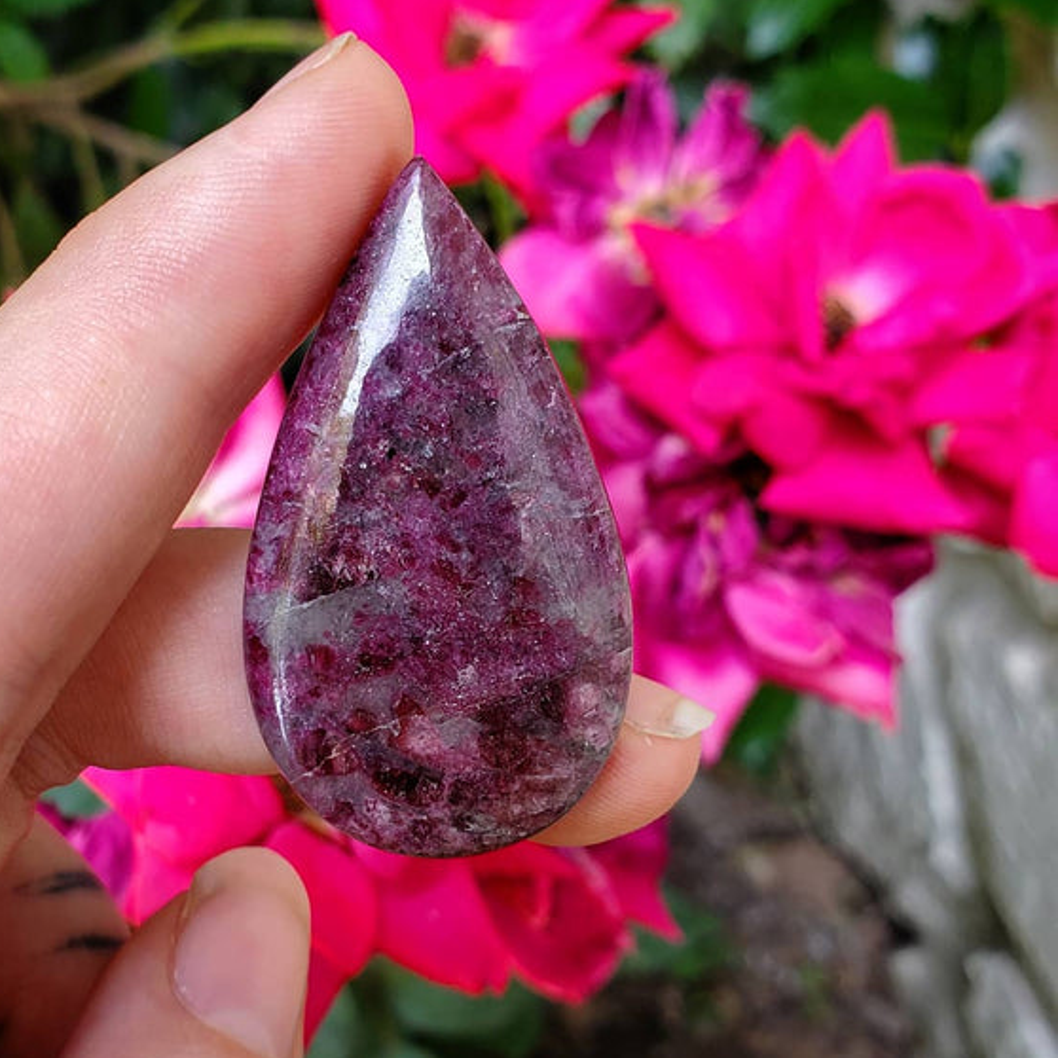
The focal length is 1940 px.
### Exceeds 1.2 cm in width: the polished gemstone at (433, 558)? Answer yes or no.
yes

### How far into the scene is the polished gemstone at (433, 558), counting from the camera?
12.7 cm from the camera.

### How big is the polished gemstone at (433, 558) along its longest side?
Probably 4.6 cm.

